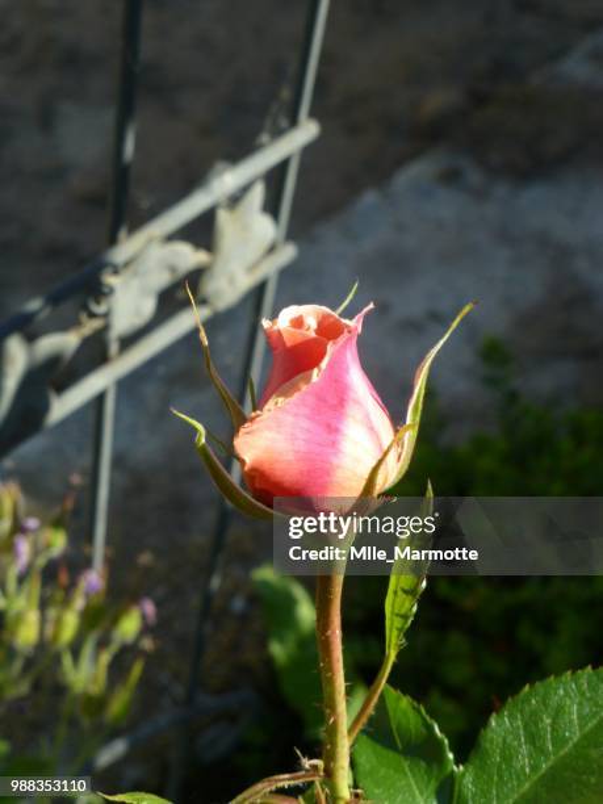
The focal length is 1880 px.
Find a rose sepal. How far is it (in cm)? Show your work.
Location: (419, 397)
Endpoints: (390, 488), (470, 302)
Size in pixels = sqrt((470 - 390)^2 + (488 - 302)^2) = 202 px
Actual size ≈ 4.5 cm
Depth = focal length * actual size / size in pixels = 1880 * 4.5 / 202 = 41.9 cm
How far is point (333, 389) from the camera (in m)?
0.395
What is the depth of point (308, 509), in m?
0.392
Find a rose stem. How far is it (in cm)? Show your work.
Location: (333, 685)
Endpoints: (327, 577), (338, 803)
Size in pixels = sqrt((338 - 327)^2 + (803 - 577)^2) = 226 px
Actual size ≈ 4.7 cm
Depth = focal length * actual size / size in pixels = 1880 * 4.7 / 226 = 39.1 cm
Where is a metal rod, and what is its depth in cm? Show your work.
Location: (156, 343)
Endpoints: (44, 424), (296, 248)
Size in pixels = sqrt((296 - 44)^2 + (424 - 248)^2) = 307 px
Actual size ≈ 13.8 cm
Depth = focal length * actual size / size in pixels = 1880 * 13.8 / 307 = 84.5 cm
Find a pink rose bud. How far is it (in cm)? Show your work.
Location: (315, 413)
Endpoints: (313, 497), (315, 305)
Size in pixels = sqrt((315 - 313)^2 + (497 - 305)^2) = 192 px
Actual size ≈ 4.0 cm
Depth = focal length * actual size / size in pixels = 1880 * 4.0 / 192 = 39.2 cm
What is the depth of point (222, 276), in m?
0.882
